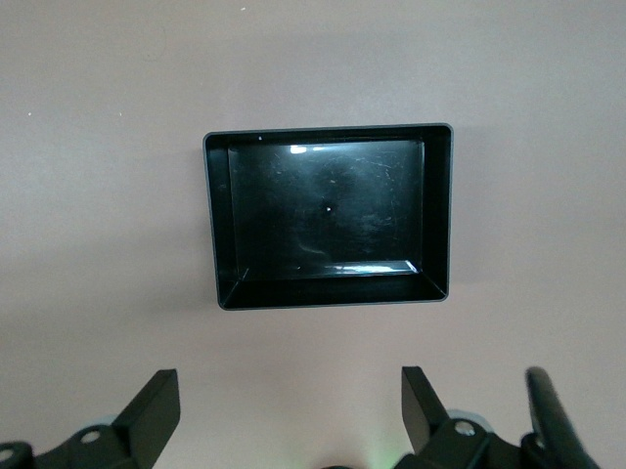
Euclidean the box seen at column 216, row 216–point column 576, row 201	555 millimetres.
point column 576, row 201 camera range	594 millimetres.
closest to lens, point column 437, row 372 or point column 437, row 160	Point column 437, row 160.
distance camera to point column 572, row 218	599 millimetres.
camera-to-box seen at column 216, row 216 distance	522 millimetres.
Euclidean point column 552, row 15–point column 572, row 218	305 millimetres.
